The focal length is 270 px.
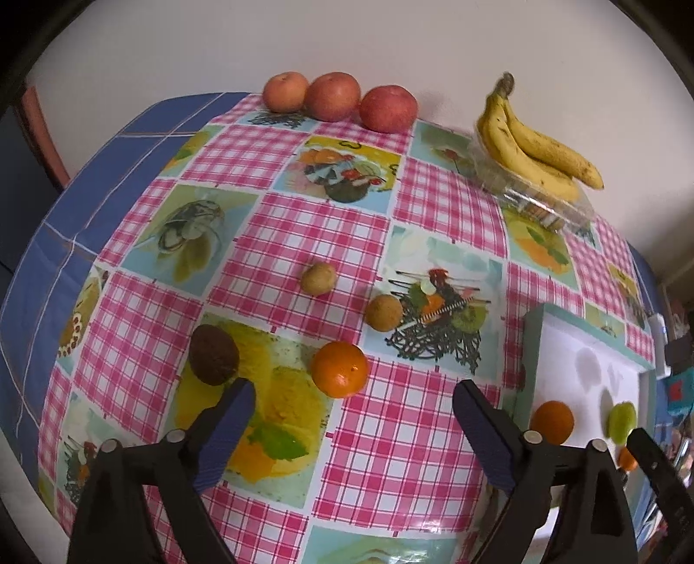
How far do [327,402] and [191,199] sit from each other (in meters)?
0.238

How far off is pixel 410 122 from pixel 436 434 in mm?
360

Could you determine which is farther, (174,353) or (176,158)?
(176,158)

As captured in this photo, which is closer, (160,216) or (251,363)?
(251,363)

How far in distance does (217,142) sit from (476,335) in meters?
0.365

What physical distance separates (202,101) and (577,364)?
2.267ft

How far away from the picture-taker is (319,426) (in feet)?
0.536

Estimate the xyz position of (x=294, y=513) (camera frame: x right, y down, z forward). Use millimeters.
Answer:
(-38, 139, 135)

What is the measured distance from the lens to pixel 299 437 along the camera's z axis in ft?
0.520

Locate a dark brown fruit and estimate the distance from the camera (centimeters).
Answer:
[214,355], 14.7 centimeters

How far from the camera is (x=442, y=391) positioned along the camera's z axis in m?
0.181

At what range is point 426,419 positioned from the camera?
171 millimetres

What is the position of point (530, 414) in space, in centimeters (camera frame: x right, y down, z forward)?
(13.2, 8.1, 15.2)

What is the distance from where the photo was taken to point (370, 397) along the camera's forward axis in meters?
0.175

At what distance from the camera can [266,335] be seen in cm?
18.3

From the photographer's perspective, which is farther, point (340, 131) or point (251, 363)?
point (340, 131)

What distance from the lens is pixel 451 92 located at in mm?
288

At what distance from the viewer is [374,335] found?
0.193 meters
